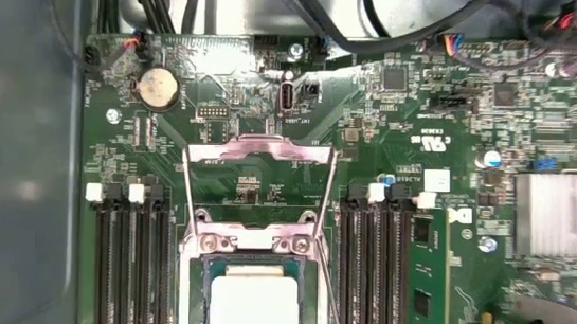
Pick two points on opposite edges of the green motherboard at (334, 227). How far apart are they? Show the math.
Physical span ≈ 22.5 cm
Edge pixels: (80, 226), (515, 229)
Span in the image = √((515 − 80)² + (229 − 226)²) = 435 px
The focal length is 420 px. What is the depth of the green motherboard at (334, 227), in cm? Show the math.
Distance = focal length × physical span ÷ span in the image = 420 × 22.5 ÷ 435 = 21.7 cm
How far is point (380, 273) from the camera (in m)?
0.212
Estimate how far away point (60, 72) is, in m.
0.199
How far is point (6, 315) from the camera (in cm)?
15.5
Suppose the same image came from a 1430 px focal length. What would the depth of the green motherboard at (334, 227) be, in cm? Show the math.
Distance = focal length × physical span ÷ span in the image = 1430 × 22.5 ÷ 435 = 74.0 cm
